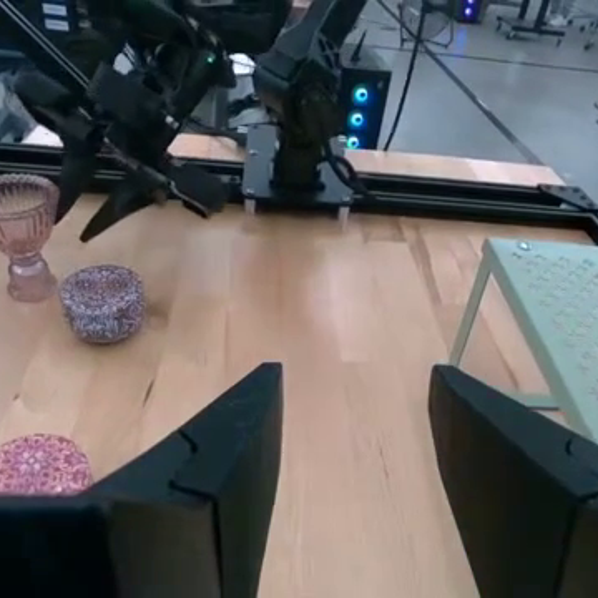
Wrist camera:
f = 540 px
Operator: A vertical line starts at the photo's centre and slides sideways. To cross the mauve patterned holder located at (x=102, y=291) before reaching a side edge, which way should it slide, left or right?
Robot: left
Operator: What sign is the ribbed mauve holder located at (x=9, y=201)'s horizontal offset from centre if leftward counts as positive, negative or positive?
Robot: positive
